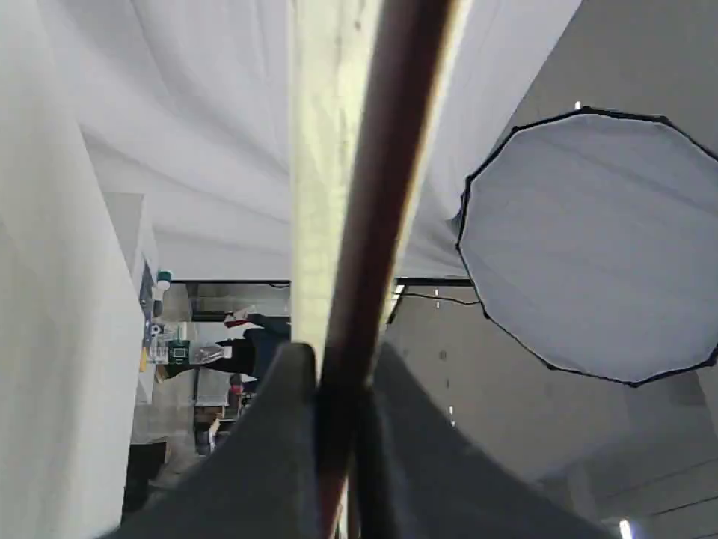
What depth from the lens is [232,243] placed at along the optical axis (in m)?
2.259

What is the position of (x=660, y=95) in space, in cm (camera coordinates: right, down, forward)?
(153.1, -88.7, 348.8)

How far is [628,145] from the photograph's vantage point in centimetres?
223.2

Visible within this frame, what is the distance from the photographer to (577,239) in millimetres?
2150

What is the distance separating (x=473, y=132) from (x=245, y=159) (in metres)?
0.661

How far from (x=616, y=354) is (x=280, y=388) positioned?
212.9 centimetres

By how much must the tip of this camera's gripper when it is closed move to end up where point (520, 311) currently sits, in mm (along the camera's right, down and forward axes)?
(497, 105, 1976)

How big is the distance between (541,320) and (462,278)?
0.392 metres

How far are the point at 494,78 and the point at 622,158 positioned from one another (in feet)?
2.318

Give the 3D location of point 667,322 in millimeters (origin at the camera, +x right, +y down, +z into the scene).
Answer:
(921, 155, 2096)

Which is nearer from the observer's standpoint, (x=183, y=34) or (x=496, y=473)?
(x=496, y=473)

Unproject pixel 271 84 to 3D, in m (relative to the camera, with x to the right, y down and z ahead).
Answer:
(-0.210, -0.445, 1.595)

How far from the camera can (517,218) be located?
2169mm

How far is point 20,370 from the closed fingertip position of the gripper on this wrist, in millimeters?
303

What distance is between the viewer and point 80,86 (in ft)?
4.970

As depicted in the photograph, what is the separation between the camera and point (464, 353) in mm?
5781

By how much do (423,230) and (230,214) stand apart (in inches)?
25.96

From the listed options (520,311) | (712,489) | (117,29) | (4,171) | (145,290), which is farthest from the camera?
(712,489)

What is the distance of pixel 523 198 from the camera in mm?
2183

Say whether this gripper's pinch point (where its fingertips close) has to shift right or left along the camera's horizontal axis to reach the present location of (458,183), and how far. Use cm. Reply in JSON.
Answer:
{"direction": "right", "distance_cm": 32.5}

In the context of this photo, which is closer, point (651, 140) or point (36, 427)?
point (36, 427)

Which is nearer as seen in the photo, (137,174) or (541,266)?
(137,174)

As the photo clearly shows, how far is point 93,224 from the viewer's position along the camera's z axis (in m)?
0.522

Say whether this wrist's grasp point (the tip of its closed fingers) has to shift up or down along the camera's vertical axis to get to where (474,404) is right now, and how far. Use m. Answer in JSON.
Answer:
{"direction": "down", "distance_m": 1.086}

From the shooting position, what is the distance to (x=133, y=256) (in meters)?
1.620

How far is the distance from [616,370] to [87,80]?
65.17 inches

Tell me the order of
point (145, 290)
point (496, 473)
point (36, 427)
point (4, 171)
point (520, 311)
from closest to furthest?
1. point (496, 473)
2. point (4, 171)
3. point (36, 427)
4. point (145, 290)
5. point (520, 311)
